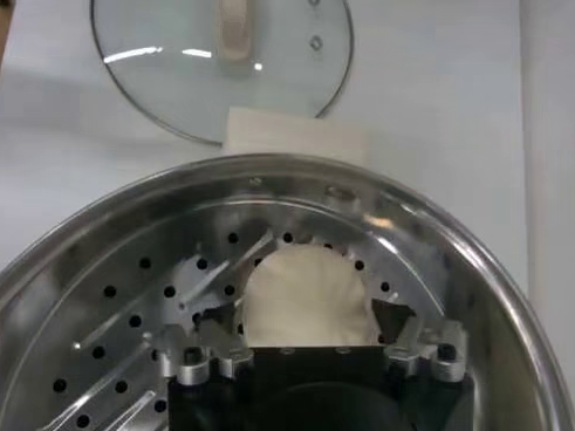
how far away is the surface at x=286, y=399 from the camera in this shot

That's 13.2 cm.

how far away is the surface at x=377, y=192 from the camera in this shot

That's 23.5 cm.

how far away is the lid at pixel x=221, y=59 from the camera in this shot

That's 42.2 cm.

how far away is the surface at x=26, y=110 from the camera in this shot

That's 37.5 cm.

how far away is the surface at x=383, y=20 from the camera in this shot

That's 47.2 cm.

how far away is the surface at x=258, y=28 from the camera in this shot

That's 43.7 cm.

